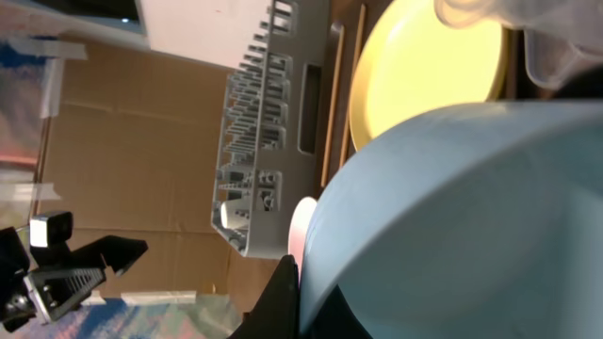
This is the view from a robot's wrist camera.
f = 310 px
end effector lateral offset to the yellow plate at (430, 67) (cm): right by 11.8
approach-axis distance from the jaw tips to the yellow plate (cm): 21.9
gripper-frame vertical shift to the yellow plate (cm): up by 4.0
